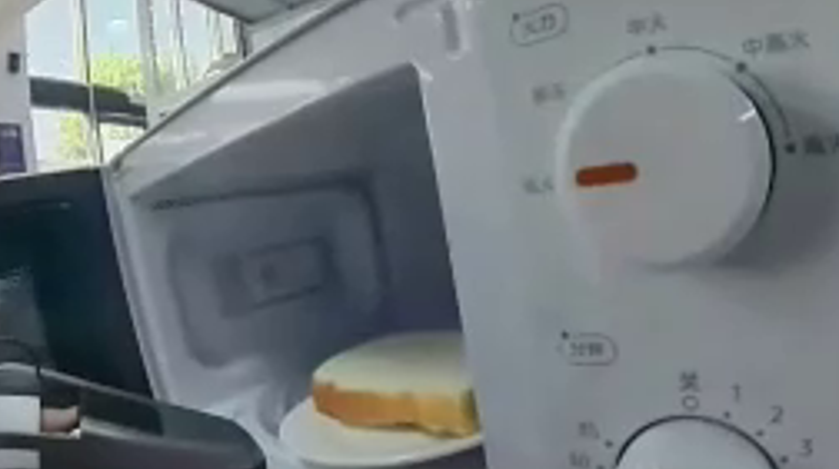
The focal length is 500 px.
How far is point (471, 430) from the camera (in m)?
0.211
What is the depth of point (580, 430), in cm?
12.3
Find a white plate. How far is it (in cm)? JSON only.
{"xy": [341, 440], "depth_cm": 24.6}
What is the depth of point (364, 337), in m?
0.526
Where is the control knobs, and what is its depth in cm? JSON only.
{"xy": [667, 161], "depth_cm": 8.0}
